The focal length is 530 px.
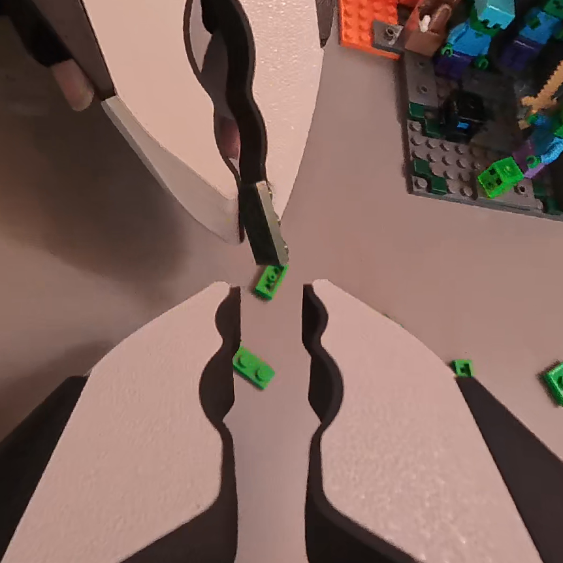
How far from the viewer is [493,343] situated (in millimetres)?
233

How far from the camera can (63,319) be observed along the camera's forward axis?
7.22 inches

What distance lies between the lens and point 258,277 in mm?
212

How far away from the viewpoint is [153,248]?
204 millimetres

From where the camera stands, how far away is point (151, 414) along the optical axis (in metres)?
0.09

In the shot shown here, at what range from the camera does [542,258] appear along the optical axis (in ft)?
0.85

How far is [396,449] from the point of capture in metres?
0.08

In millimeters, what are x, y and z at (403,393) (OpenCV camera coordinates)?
(21, 20, 90)

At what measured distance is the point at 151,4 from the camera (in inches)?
5.24

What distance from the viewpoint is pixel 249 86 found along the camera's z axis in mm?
147
